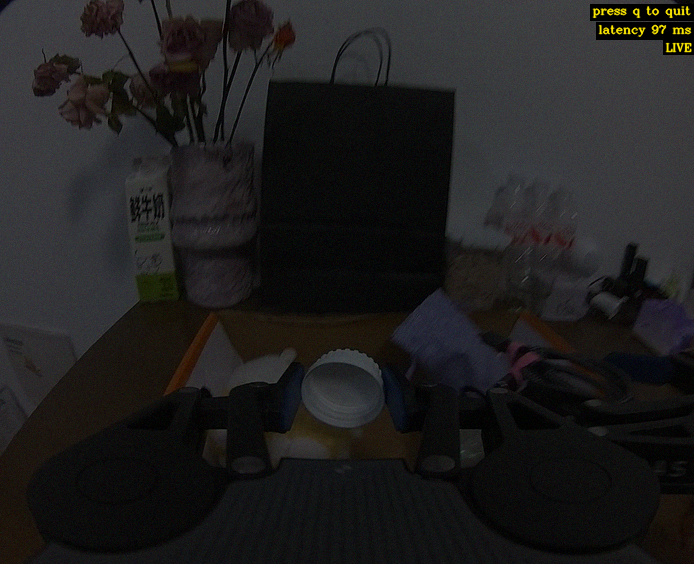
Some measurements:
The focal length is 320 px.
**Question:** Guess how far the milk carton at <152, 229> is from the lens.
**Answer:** 16.9 inches.

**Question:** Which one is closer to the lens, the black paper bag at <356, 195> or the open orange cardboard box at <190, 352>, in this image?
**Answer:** The open orange cardboard box.

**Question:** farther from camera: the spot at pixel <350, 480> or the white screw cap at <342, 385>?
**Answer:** The white screw cap at <342, 385>.

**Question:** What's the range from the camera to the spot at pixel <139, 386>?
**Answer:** 11.1 inches.

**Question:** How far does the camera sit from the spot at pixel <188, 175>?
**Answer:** 14.9 inches.

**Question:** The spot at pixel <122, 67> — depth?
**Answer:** 15.5 inches.

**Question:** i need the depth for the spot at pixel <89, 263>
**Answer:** 21.2 inches.

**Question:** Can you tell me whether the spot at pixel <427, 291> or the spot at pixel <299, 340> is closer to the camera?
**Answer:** The spot at pixel <299, 340>.

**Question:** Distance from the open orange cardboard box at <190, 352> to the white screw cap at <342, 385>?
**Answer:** 5.9 inches.

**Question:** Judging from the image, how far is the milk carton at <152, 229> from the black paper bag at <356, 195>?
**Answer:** 12.3 inches.

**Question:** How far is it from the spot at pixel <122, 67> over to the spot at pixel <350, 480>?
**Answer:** 27.9 inches.

